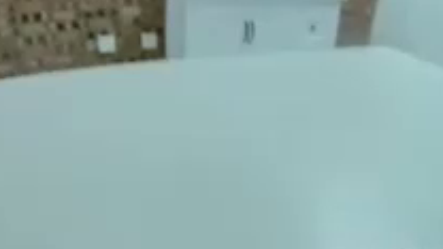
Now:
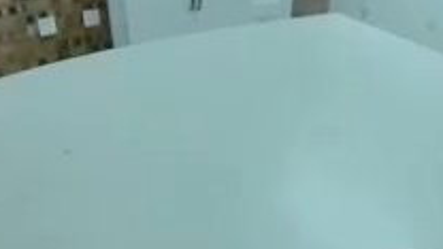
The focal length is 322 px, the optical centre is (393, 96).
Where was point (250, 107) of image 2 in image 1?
[328, 106]
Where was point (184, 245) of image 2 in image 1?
[290, 184]
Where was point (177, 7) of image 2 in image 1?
[231, 38]
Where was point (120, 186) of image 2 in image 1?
[234, 144]
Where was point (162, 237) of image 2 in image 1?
[273, 177]
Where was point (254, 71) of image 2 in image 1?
[327, 82]
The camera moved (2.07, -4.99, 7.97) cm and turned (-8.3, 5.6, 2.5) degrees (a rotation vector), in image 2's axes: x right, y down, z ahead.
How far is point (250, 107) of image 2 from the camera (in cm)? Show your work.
Same point in image 1: (328, 106)
Lens distortion: too large to triangulate
Depth ≈ 29.3 cm
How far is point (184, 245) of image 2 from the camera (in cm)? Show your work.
Same point in image 1: (290, 184)
Lens distortion: too large to triangulate
Depth ≈ 15.9 cm
